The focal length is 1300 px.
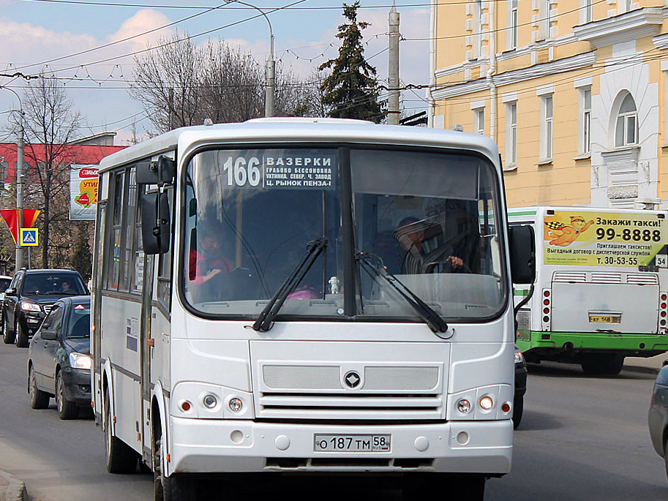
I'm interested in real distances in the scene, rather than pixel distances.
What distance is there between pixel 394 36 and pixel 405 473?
26.2 metres

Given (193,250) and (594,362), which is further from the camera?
(594,362)

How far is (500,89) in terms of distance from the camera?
45.0 metres

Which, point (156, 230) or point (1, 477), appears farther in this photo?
point (1, 477)

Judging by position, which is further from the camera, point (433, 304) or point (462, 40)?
point (462, 40)

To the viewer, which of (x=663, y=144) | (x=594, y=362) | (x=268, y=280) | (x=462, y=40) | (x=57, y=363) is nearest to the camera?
(x=268, y=280)

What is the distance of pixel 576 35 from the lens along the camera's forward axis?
3938 cm

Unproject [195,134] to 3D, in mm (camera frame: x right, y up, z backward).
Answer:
(-933, 785, -8789)

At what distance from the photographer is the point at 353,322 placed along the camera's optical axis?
27.7 feet

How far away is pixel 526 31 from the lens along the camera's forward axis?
43173mm

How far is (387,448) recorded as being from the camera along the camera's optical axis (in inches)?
327

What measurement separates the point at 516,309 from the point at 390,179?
4.03ft

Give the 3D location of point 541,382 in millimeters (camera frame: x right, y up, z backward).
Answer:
(3724, -2374, -23306)

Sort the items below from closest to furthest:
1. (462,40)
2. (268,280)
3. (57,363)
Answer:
(268,280) < (57,363) < (462,40)

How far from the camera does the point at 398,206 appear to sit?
347 inches

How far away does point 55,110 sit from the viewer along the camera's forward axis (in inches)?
2441

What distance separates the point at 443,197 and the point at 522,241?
25.3 inches

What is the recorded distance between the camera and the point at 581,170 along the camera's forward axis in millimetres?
40259

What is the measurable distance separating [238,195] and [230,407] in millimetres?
1442

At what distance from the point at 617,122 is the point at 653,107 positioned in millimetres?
2152

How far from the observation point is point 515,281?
884 cm

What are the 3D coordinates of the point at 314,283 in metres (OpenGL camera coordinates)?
(-0.13, -0.22, -8.55)

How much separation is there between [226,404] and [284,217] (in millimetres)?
1311
